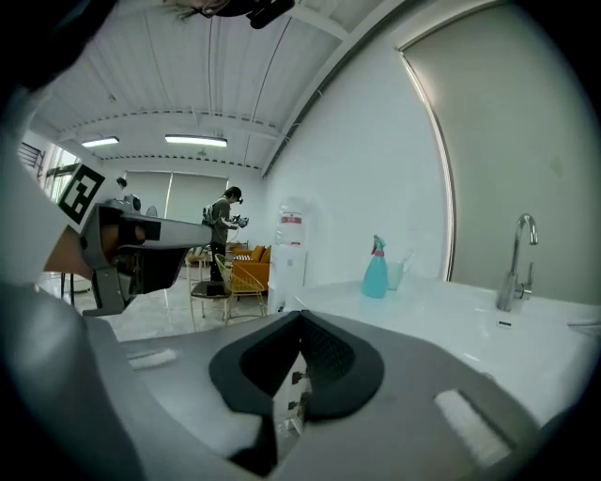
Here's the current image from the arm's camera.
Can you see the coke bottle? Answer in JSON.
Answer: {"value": false}
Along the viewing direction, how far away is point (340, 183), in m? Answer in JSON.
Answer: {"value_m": 0.999}
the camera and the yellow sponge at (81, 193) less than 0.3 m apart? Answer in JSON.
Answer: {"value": null}
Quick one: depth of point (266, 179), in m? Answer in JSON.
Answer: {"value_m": 3.828}
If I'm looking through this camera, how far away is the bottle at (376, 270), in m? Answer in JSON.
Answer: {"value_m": 0.423}
